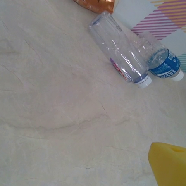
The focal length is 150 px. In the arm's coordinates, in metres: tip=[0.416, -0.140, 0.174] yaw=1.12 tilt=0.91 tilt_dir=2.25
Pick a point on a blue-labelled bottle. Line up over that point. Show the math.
Blue-labelled bottle: pixel (165, 64)
Going straight down, the gripper lands at: (21, 149)
Offset right in the image ≈ 0.296 m
Offset up in the image ≈ 0.185 m
Image right, in the arm's axes = (cos(yaw), sin(yaw)) = (cos(1.12), sin(1.12)) = (0.436, 0.900)
Image up, in the arm's axes = (-sin(yaw), cos(yaw)) = (-0.900, 0.436)
Move = offset right × image right + offset up × image up = 0.296 × (0.436, 0.900) + 0.185 × (-0.900, 0.436) = (-0.037, 0.347) m
New position = tip + move = (0.416, -0.140) + (-0.037, 0.347) = (0.379, 0.207) m
Length of the move = √((-0.037)² + 0.347²) = 0.349 m
Lined up to begin with (within 0.02 m)? 0.349 ≥ 0.02, so no
